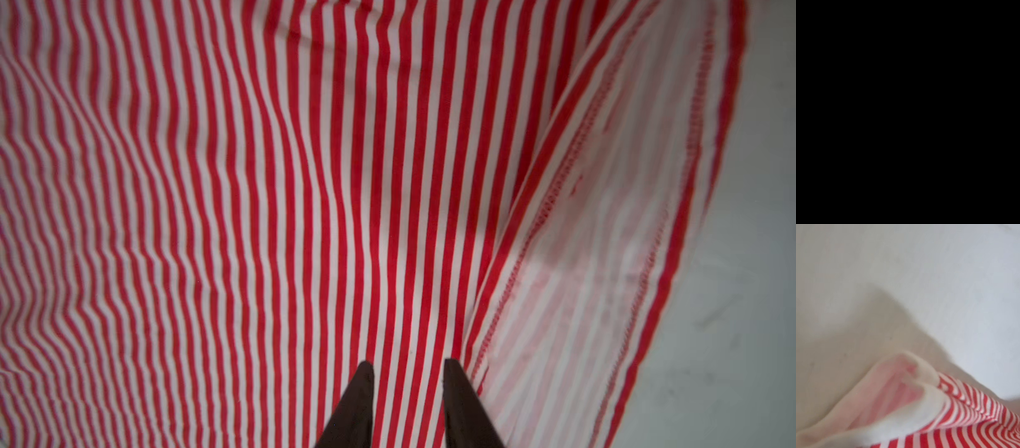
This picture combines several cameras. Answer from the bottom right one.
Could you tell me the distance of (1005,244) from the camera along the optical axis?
10.2 centimetres

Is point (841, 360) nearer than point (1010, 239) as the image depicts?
Yes

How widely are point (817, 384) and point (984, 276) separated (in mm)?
79

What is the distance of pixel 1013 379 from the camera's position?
0.508 feet

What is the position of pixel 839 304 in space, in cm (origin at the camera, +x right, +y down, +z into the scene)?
(-2.1, -0.9, 6.1)

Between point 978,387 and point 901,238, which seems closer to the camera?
point 901,238

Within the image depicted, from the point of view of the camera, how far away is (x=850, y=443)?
7.6cm

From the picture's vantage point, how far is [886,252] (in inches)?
2.64

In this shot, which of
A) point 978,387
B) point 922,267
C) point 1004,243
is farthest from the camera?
point 978,387

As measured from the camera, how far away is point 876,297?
0.225ft

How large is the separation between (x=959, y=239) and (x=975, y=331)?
4.1 cm

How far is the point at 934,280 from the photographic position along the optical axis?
3.24 inches

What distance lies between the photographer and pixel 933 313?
87 millimetres

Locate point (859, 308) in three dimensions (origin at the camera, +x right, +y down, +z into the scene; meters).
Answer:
(-0.016, -0.008, 0.066)

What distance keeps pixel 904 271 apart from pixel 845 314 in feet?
0.08

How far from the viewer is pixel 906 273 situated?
74mm

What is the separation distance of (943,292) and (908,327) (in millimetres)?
19

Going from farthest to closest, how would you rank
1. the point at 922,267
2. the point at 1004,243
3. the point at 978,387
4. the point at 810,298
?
the point at 978,387, the point at 1004,243, the point at 922,267, the point at 810,298

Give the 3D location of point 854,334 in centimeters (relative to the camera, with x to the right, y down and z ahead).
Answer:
(-1.8, 0.0, 6.7)

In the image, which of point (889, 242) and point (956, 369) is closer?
point (889, 242)

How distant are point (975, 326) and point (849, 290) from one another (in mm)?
66

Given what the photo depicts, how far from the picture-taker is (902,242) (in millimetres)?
70

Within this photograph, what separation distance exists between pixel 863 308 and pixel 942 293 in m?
0.03
